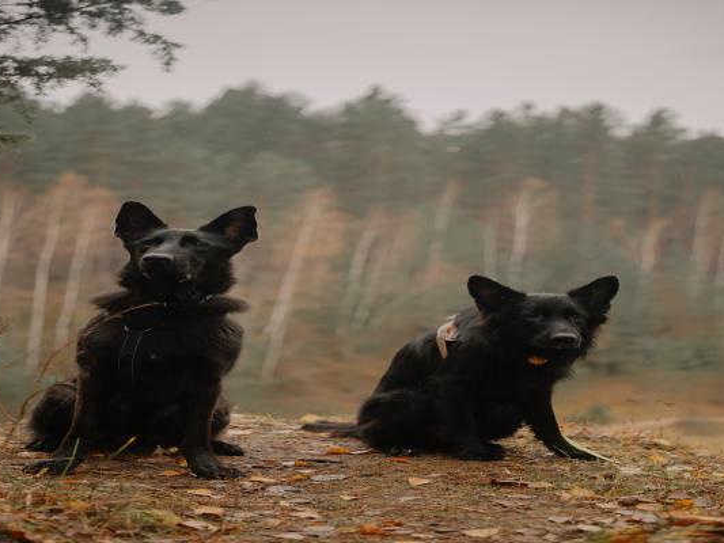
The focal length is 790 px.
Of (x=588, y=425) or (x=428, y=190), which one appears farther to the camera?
(x=428, y=190)

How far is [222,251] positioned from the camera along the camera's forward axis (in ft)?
17.7

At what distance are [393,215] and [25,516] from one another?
33.1 metres

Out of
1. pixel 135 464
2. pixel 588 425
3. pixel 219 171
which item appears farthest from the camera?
pixel 219 171

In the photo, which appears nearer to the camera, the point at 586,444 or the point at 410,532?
the point at 410,532

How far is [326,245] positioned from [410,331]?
5.23 m

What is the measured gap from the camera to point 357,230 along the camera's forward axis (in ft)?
117

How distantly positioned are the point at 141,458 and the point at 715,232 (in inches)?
1501

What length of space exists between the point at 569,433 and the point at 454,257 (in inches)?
1091

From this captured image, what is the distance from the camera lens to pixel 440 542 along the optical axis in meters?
3.63

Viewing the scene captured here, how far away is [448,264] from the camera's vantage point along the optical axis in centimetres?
3625

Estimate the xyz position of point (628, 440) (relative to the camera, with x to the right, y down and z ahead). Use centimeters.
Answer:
(277, 176, 813)

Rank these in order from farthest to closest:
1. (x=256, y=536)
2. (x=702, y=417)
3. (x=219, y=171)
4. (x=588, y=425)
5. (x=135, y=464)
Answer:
(x=219, y=171)
(x=702, y=417)
(x=588, y=425)
(x=135, y=464)
(x=256, y=536)

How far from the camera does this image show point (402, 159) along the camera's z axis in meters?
35.9

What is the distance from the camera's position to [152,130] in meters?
32.0

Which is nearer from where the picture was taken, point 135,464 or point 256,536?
point 256,536

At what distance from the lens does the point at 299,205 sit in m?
34.0

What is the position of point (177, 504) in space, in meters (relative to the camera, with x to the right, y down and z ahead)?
(-0.98, 1.23, 4.19)

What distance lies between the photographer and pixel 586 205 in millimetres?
36908

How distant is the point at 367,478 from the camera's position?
5344 mm

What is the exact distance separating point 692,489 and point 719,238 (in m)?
37.3

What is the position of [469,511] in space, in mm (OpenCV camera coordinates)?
(586, 1310, 4287)

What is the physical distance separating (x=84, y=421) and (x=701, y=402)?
27.6 m
